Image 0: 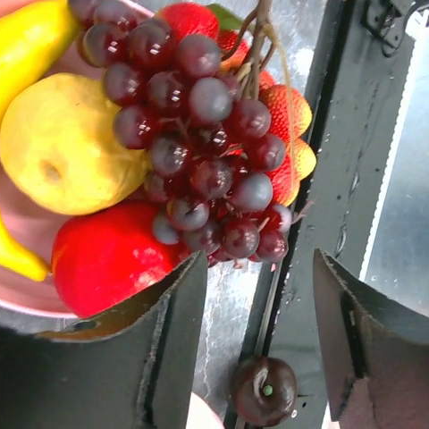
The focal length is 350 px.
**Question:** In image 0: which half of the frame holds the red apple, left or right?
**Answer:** left

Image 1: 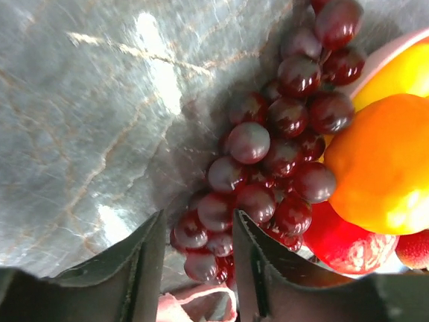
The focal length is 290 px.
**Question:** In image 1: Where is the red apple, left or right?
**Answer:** right

